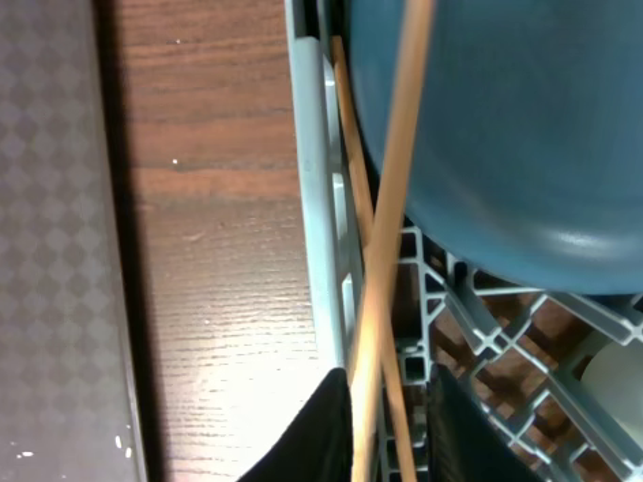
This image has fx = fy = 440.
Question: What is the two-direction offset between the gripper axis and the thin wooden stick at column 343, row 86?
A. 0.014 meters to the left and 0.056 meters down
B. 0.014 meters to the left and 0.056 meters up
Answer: B.

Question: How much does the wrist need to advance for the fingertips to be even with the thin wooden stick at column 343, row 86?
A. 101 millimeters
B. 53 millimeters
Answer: A.

